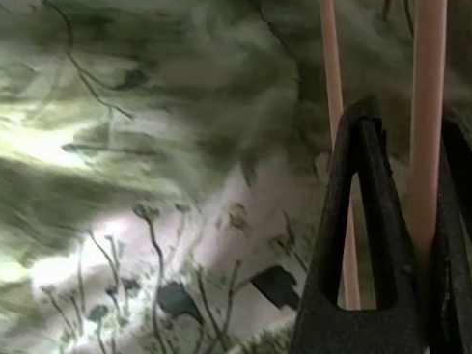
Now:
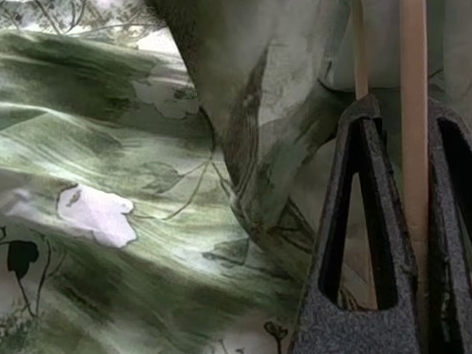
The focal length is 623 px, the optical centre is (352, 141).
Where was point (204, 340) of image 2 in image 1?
[70, 231]
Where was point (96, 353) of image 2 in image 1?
out of view
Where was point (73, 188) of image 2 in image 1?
out of view
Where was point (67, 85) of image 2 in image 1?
out of view
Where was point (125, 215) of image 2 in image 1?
out of view
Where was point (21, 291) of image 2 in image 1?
out of view
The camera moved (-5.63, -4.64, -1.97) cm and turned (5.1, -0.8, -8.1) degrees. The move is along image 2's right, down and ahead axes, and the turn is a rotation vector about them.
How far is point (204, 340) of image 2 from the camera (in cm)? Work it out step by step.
In image 1: (70, 231)
Lens distortion: small
With the camera's turn undone = (70, 231) rotated by (-5.1, 0.8, 8.1) degrees = (63, 247)
Shift in x = 63 − 204 = -141 px
Pixels from centre = 63 − 352 = -289 px
Depth = (focal length × move right − pixels from centre × move ahead) ÷ shift = (623 × (-5.63) − (-289) × (-1.97)) ÷ (-141) = (-3507.49 − 569.33) ÷ (-141) = -4076.82 ÷ (-141) = 28.9 cm
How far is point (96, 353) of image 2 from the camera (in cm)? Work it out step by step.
In image 1: out of view, so can't triangulate
Depth ≈ 28.4 cm
